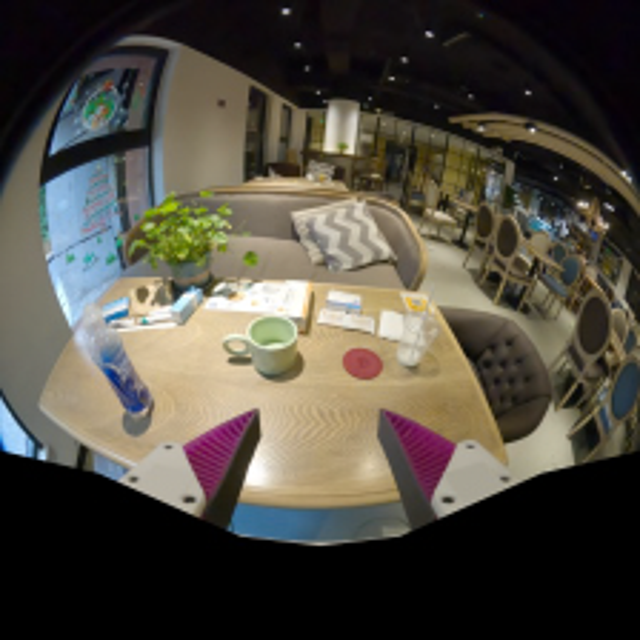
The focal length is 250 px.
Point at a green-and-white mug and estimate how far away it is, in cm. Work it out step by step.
Location: (267, 338)
Edge pixels: (260, 318), (260, 370)
Span in pixels = 370 - 318 = 52 px
Real span ~ 10.8 cm
Depth = focal length * real span / span in pixels = 250 * 10.8 / 52 = 51.9 cm
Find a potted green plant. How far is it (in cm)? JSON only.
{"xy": [181, 235], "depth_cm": 55.9}
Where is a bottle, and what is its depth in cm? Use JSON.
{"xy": [135, 390], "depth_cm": 33.9}
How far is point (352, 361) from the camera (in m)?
0.550
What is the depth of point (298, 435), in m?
0.397
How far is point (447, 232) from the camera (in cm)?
430.8
